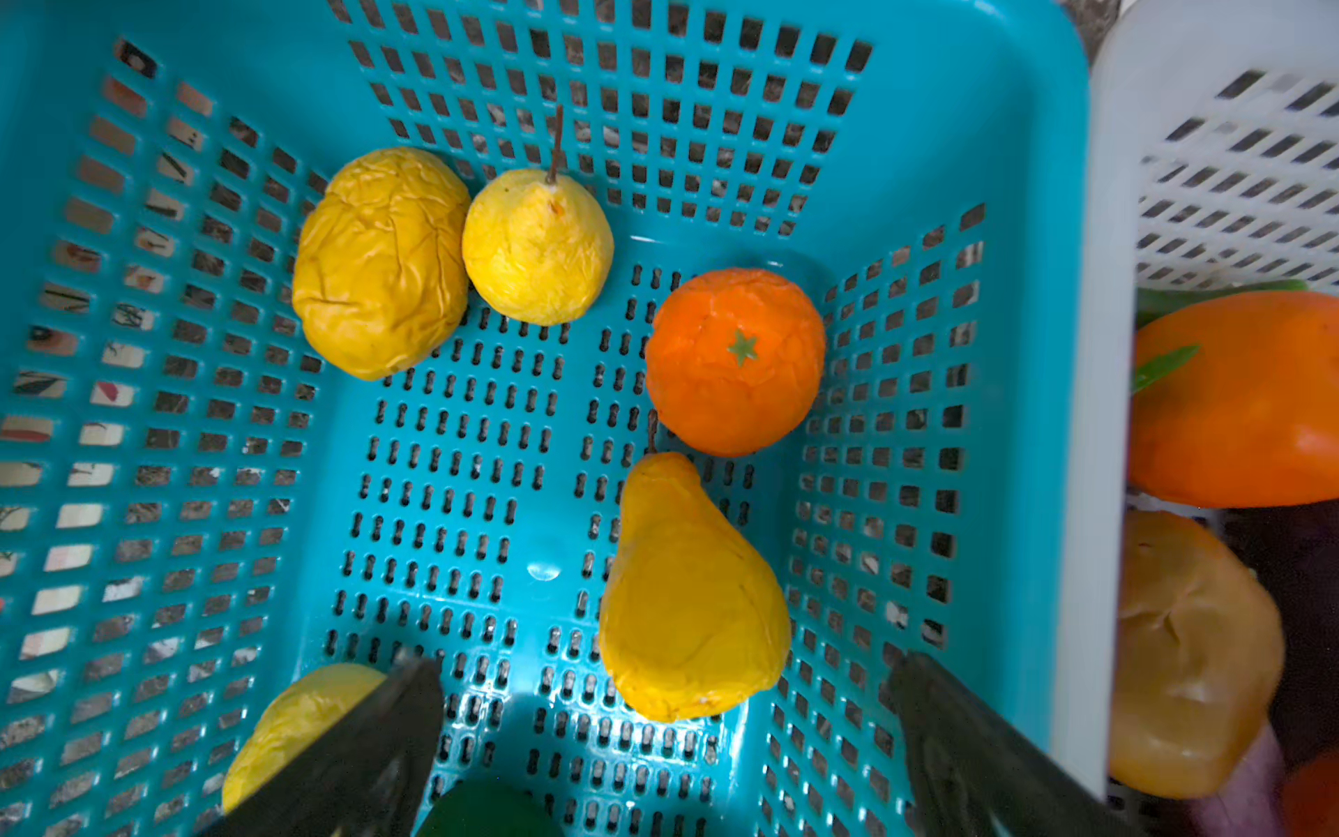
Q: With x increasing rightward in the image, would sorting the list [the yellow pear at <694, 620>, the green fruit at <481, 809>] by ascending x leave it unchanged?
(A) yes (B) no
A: (B)
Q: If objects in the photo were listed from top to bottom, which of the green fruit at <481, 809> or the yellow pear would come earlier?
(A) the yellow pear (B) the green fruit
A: (A)
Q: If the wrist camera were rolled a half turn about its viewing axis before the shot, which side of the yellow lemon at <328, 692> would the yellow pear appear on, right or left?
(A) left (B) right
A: (A)
